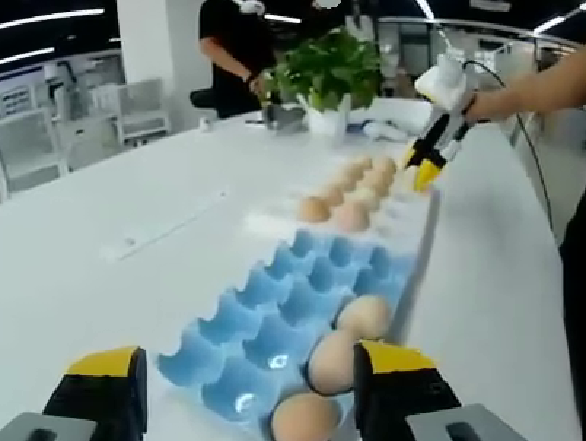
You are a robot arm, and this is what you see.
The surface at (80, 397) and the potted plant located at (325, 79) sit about 852mm from each other.
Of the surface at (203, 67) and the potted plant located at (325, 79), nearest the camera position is the potted plant located at (325, 79).
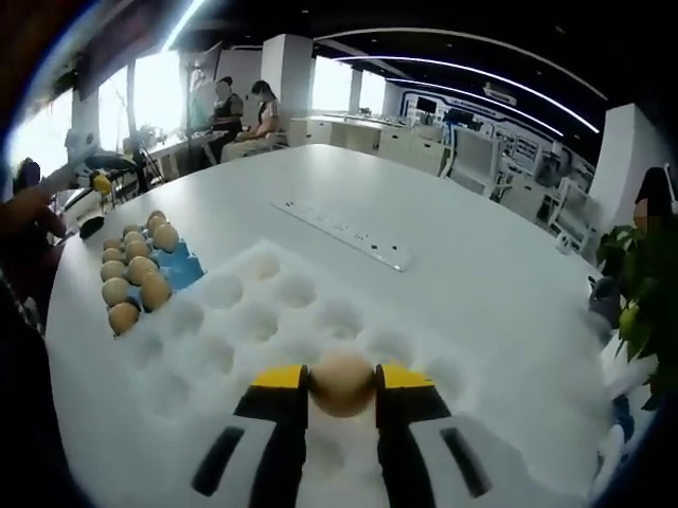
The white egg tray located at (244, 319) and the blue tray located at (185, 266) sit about 127mm from each other.
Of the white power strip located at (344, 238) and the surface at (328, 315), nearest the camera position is the surface at (328, 315).
